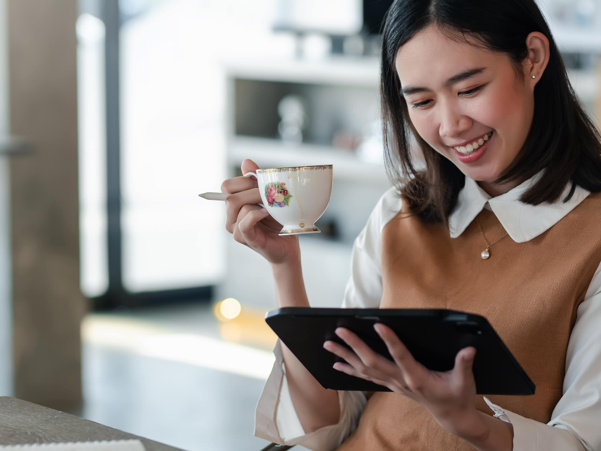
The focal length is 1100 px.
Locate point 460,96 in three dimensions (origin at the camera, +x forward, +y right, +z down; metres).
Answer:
(1.47, 0.21, -0.17)

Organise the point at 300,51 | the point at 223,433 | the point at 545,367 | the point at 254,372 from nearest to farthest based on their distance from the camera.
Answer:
the point at 545,367 → the point at 223,433 → the point at 254,372 → the point at 300,51

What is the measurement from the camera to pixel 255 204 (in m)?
1.55

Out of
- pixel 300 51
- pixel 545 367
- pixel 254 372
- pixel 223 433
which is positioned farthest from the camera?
pixel 300 51

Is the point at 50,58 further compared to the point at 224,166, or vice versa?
the point at 224,166

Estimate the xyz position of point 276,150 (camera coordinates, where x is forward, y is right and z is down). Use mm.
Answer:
(5238, -115, -355)

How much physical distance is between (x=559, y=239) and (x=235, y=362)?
327 centimetres

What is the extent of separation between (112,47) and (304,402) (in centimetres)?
399

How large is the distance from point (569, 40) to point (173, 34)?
223 cm

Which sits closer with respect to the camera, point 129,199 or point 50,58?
point 50,58

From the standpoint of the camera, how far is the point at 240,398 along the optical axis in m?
4.16

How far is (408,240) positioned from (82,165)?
13.0 ft

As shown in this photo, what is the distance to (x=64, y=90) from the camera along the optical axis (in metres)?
3.94

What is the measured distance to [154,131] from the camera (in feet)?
18.4

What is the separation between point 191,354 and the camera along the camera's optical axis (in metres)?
4.79

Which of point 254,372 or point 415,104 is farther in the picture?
point 254,372

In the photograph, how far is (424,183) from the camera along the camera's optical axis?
1696mm

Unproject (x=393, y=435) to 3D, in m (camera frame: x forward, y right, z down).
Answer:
(1.57, 0.13, 0.30)

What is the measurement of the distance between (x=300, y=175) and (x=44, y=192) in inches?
104

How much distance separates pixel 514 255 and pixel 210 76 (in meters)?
4.39

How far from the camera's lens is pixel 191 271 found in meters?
5.83

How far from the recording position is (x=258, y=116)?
217 inches

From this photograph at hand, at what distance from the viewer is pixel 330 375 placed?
140 cm
